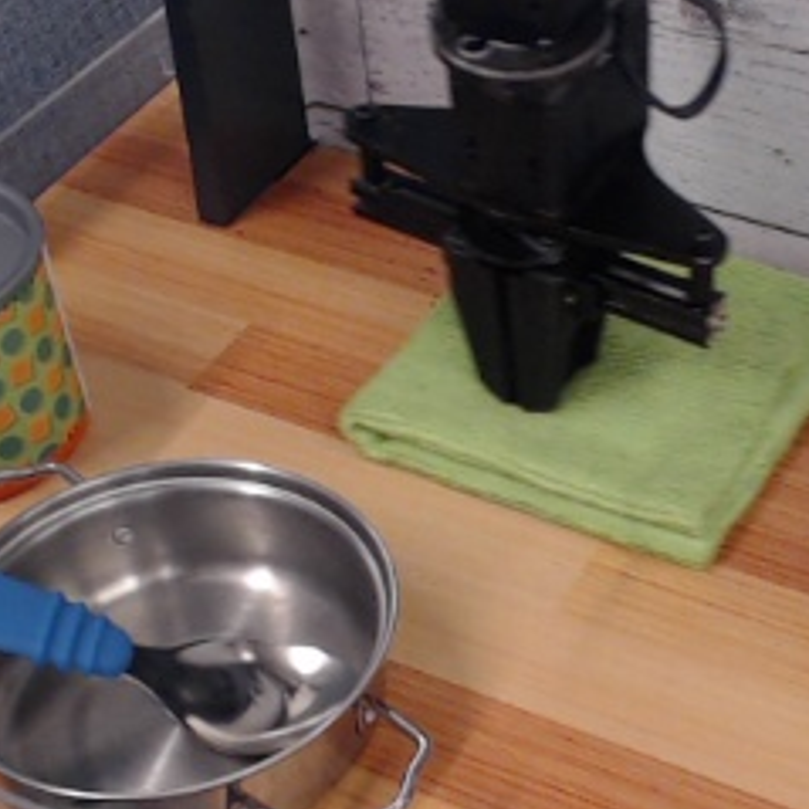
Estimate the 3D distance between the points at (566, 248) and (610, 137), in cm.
2.8
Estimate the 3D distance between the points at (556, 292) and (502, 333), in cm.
3.3
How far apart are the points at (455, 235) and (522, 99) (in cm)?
5.2
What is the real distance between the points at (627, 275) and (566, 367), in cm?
3.0
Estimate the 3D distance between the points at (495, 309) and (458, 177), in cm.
3.7
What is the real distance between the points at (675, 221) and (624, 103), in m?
0.033
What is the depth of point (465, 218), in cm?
50.1
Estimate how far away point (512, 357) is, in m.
0.529
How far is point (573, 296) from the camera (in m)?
0.489
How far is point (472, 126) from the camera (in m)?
0.470
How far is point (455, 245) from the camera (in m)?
0.498
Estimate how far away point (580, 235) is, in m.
0.478
